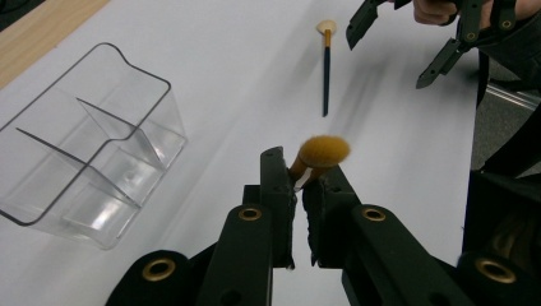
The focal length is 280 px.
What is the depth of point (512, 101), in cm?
124.5
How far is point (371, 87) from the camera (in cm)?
34.8
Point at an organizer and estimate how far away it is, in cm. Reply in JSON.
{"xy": [82, 147], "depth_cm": 23.0}
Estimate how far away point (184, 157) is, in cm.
28.0
